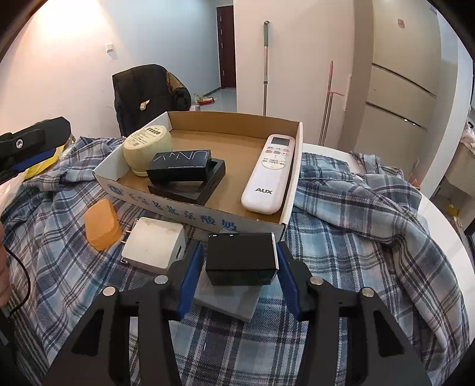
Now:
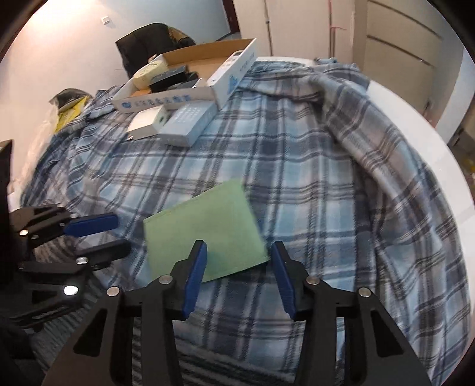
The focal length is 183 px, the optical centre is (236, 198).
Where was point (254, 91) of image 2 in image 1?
[314, 215]
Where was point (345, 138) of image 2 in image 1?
[418, 299]
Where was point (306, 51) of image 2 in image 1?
[299, 116]
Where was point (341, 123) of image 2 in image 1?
[416, 280]
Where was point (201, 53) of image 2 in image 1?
[219, 125]
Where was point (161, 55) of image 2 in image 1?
[165, 116]
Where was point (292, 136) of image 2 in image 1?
hidden
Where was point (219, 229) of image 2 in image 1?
out of view
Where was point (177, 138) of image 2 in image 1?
[227, 313]
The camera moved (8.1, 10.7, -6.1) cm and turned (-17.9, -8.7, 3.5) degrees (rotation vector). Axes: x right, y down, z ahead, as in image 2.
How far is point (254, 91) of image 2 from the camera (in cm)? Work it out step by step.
In image 1: (314, 215)
Lens distortion: too large to triangulate
Depth ~ 22.2 cm
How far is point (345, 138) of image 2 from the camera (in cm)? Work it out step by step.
In image 1: (418, 299)
Lens distortion: too large to triangulate
Depth ~ 13.4 cm
